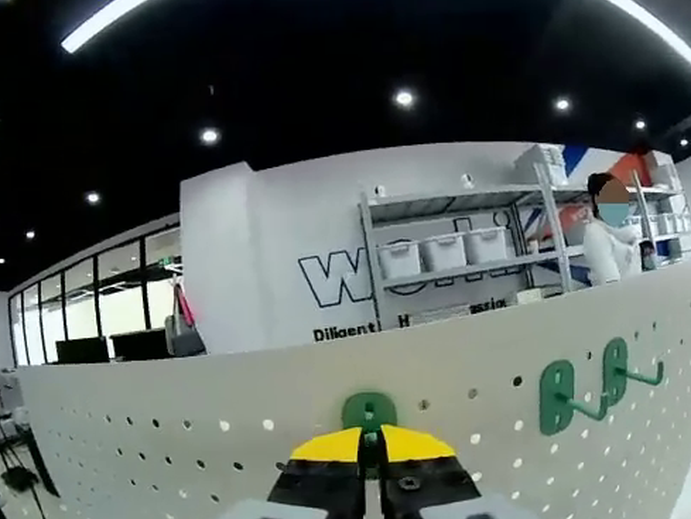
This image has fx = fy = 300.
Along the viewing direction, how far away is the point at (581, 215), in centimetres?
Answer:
about 238.9 cm
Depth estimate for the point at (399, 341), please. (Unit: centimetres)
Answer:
about 13.1 cm
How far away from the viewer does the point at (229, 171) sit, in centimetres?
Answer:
about 251.4 cm
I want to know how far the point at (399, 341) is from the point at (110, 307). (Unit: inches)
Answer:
about 176.0 in
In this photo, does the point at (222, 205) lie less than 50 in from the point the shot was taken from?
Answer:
no
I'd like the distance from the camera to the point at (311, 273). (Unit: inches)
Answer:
about 101.8 in
